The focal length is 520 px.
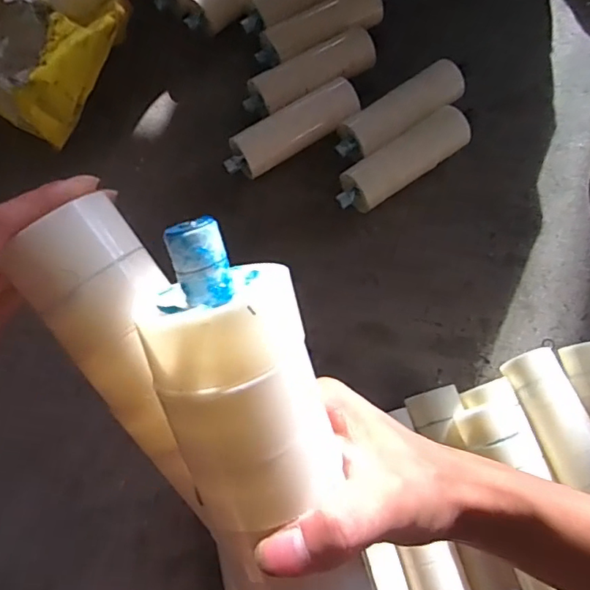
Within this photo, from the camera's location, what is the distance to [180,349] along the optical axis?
0.174m

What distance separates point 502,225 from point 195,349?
0.626 m

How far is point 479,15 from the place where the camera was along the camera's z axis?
0.814 m

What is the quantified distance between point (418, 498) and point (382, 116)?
1.947 feet

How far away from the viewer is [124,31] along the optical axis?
77.4 cm

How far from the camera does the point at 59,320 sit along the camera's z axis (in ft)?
0.789

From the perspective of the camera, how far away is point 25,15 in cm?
81.4

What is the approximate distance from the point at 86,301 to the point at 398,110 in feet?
1.911

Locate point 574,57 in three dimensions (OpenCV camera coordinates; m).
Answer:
(0.426, -0.361, 0.796)

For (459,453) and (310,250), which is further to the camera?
(310,250)

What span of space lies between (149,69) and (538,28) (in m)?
0.599

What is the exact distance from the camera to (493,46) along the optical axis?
790mm

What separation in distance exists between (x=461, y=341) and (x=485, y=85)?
0.383 m

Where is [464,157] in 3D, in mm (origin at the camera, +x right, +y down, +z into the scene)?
(236, -191, 730)

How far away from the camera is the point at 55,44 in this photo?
2.220 feet

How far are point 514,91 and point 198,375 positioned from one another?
29.89 inches

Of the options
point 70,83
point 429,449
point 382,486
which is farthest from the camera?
point 70,83

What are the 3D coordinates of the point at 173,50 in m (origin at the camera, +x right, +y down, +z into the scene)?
(-0.180, -0.362, 0.775)

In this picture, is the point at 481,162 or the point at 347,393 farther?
the point at 481,162

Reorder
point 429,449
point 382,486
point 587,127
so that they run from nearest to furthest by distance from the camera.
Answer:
point 382,486, point 429,449, point 587,127

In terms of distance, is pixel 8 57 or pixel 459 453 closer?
pixel 459 453

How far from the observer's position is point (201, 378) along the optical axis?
17.5 centimetres

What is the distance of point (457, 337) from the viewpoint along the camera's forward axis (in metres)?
0.664
